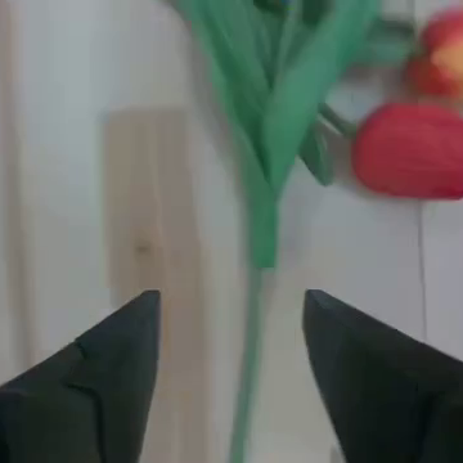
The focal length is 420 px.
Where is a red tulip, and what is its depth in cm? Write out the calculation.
Pixel: (418, 158)
Endpoints: (419, 197), (423, 104)
Apparent size = sqrt((423 - 419)**2 + (197 - 104)**2) = 93 px
True size ~ 3.3 cm
Depth = focal length * true size / apparent size = 420 * 3.3 / 93 = 14.9 cm
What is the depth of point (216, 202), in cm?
17.5
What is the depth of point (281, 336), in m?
0.178
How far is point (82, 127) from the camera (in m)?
0.174
